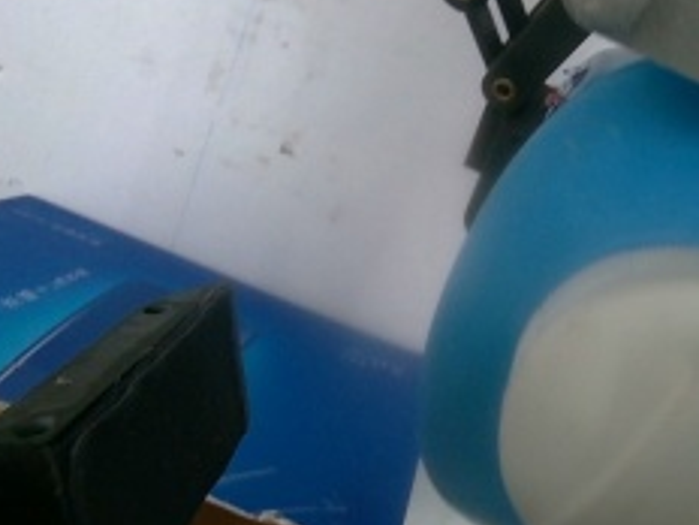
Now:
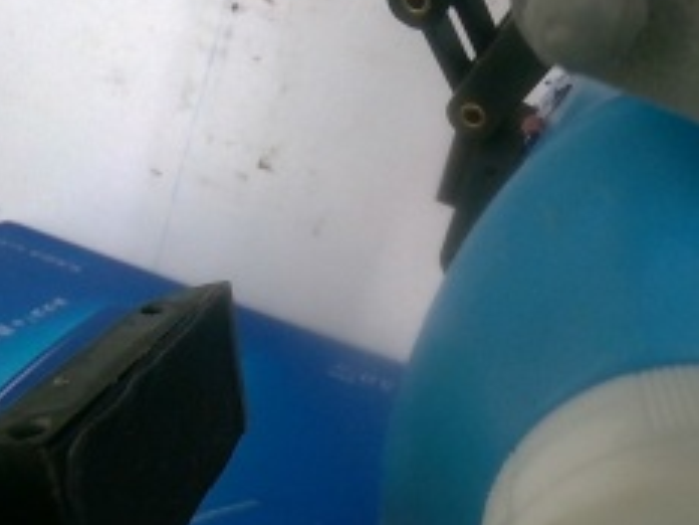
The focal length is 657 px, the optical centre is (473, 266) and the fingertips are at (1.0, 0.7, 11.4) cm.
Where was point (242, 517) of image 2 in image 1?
[262, 482]
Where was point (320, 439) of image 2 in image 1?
[334, 416]
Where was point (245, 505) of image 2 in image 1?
[264, 472]
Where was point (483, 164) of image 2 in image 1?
[509, 133]
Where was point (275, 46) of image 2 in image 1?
[303, 34]
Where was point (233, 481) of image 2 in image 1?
[252, 449]
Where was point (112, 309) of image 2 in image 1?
[131, 284]
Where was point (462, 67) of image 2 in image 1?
[496, 49]
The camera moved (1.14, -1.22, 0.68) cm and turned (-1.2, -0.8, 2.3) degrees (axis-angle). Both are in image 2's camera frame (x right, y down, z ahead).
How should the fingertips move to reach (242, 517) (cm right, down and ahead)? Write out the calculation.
Match in image 1: (262, 482)
Lens distortion: small
Without the rotation = (262, 482) rotated by (1.2, 0.8, -2.3) degrees = (282, 474)
Disparity in y = 474 − 517 = -43 px
Pixels from centre = 474 − 266 = 208 px
Depth = (focal length × move down − pixels from centre × move ahead) ÷ disparity = (657 × (-1.22) − 208 × 0.68) ÷ (-43) = (-801.54 − 141.44) ÷ (-43) = -942.98 ÷ (-43) = 21.9 cm
Right of the camera = (x − centre x) × depth ÷ focal length = (242 − 473) × 21.9 ÷ 657 = -7.7 cm
Down from the camera = (y − centre y) × depth ÷ focal length = (517 − 266) × 21.9 ÷ 657 = 8.4 cm
From the fingertips = (right, down, depth) − fingertips = (-7.7, 8.4, 21.9) − (1.0, 0.7, 11.4) = (-8.7, 7.7, 10.5) cm
Is that point where the fingertips would close? no
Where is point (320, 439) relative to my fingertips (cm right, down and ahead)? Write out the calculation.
Match in image 1: (334, 416)
Lens distortion: small
Without the rotation = (334, 416) rotated by (1.2, 0.8, -2.3) degrees = (350, 406)
Disparity in y = 406 − 439 = -33 px
Pixels from centre = 406 − 266 = 140 px
Depth = (focal length × move down − pixels from centre × move ahead) ÷ disparity = (657 × (-1.22) − 140 × 0.68) ÷ (-33) = (-801.54 − 95.2) ÷ (-33) = -896.74 ÷ (-33) = 27.2 cm
Right of the camera = (x − centre x) × depth ÷ focal length = (320 − 473) × 27.2 ÷ 657 = -6.3 cm
Down from the camera = (y − centre y) × depth ÷ focal length = (439 − 266) × 27.2 ÷ 657 = 7.2 cm
From the fingertips = (right, down, depth) − fingertips = (-6.3, 7.2, 27.2) − (1.0, 0.7, 11.4) = (-7.3, 6.5, 15.8) cm
Is that point where the fingertips would close? no
